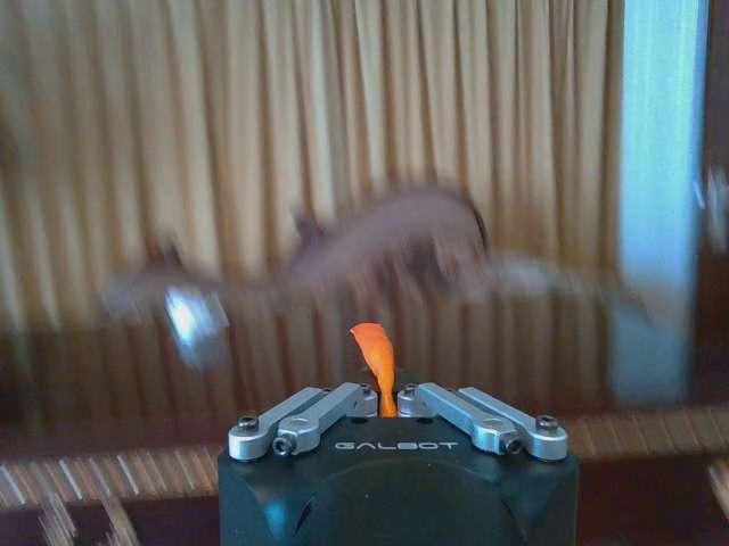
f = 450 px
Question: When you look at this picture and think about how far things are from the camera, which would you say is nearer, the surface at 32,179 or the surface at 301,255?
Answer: surface at 301,255

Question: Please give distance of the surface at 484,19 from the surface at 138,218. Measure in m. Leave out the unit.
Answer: 2.15

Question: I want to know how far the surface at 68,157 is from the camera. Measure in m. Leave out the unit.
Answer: 2.31

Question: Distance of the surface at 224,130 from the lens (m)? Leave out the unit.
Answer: 2.36

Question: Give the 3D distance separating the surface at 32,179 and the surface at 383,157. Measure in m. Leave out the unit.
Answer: 1.85

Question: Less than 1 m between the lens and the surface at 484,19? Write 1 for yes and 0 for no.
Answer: 0

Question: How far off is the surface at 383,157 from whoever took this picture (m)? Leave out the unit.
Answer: 2.44

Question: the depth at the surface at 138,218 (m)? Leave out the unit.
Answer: 2.38

